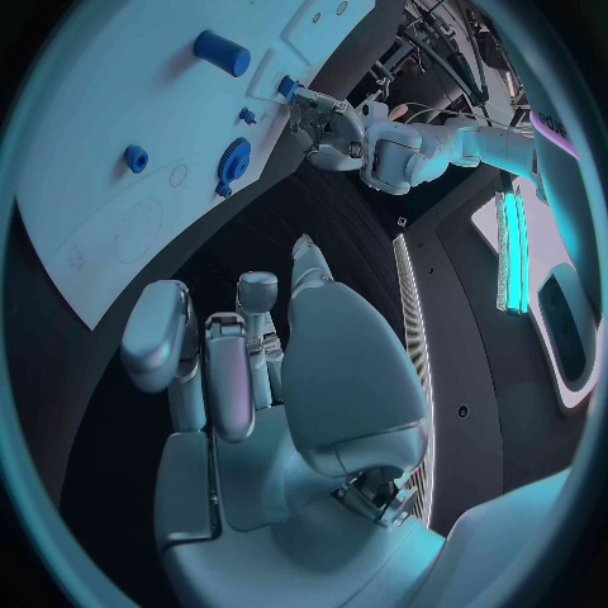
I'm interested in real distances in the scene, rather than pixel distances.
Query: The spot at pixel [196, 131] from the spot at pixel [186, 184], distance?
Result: Approximately 5.9 cm.
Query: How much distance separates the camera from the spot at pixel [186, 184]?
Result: Approximately 15.9 cm.
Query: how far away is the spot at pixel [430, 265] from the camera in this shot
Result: Approximately 183.6 cm.
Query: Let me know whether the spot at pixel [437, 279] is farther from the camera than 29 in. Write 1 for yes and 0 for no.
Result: 1
